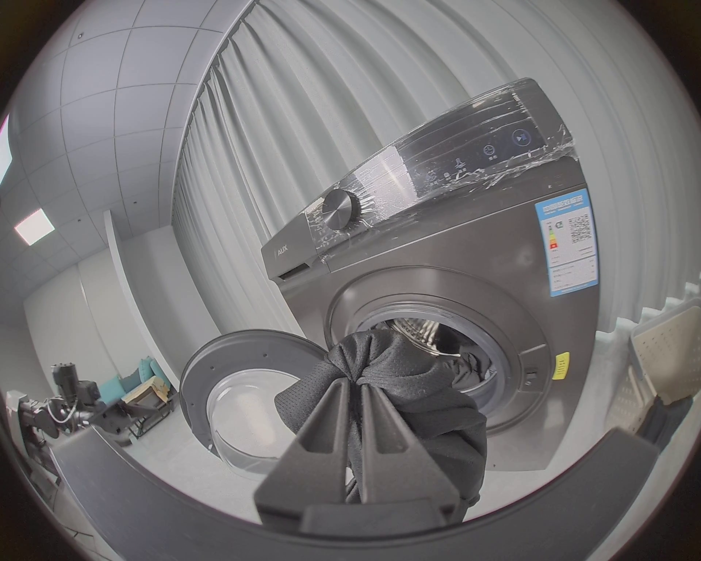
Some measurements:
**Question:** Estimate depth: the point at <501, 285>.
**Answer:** ~19.5 cm

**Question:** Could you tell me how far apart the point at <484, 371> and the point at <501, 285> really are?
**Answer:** ~40.4 cm

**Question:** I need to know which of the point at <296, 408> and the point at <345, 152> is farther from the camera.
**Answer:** The point at <345, 152>

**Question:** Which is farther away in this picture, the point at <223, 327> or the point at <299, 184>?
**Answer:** The point at <223, 327>

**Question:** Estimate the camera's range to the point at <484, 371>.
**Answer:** ~44.0 cm

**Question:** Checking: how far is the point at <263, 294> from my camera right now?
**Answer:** ~158.3 cm

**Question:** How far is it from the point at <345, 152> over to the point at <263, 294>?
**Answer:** ~131.4 cm

